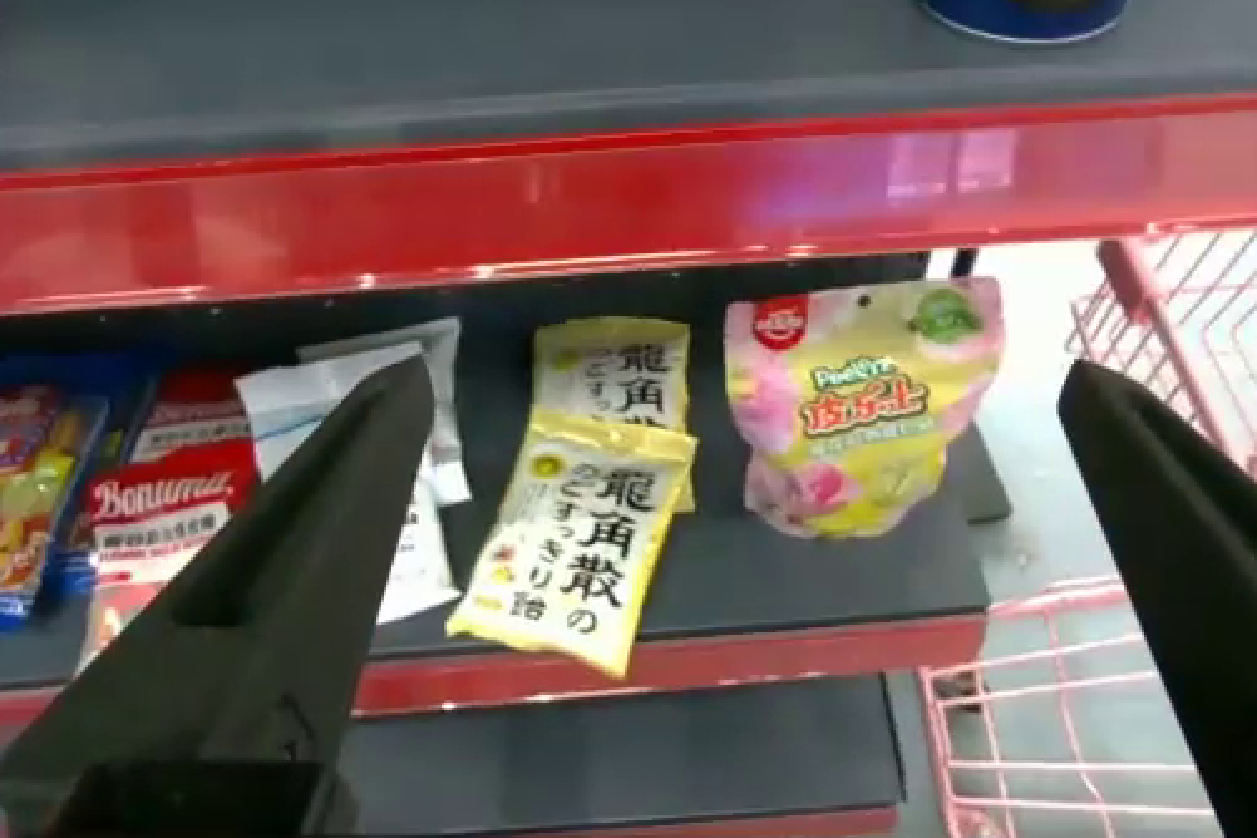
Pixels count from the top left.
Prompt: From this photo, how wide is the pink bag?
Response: 15.5 cm

